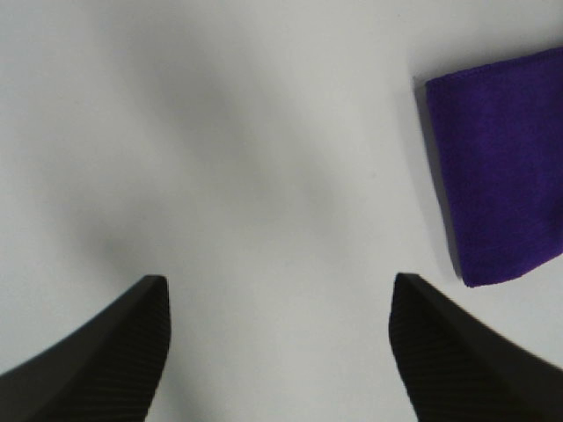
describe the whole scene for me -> A folded dark purple cloth lies on a plain pale grey-white surface, running off the right side of the view. Two dark gripper fingers poke in from the bottom corners, and soft shadows fall across the surface. Nothing is held between the fingers.
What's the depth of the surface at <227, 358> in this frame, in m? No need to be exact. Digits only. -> 0.25
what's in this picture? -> A wrist camera view of two dark gripper fingers over a pale surface with a folded purple cloth at the right.
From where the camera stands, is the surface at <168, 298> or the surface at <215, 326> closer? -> surface at <168, 298>
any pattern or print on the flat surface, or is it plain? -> plain, no print
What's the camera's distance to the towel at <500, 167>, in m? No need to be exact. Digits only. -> 0.27
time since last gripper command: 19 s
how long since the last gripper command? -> 19 s
